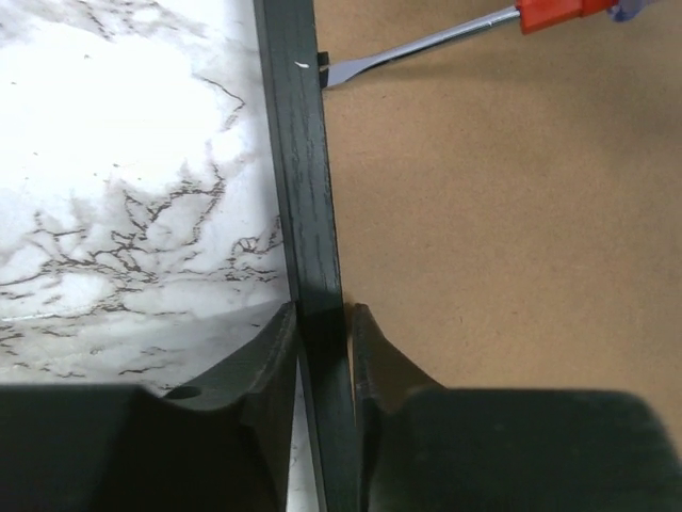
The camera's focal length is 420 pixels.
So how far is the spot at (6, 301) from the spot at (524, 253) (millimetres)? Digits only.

189

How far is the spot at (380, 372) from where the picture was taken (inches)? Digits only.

3.4

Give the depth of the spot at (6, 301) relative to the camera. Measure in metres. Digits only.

0.123

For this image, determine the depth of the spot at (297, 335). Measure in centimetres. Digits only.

13.0

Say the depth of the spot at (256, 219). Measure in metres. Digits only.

0.145

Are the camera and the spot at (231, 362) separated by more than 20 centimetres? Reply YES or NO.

NO

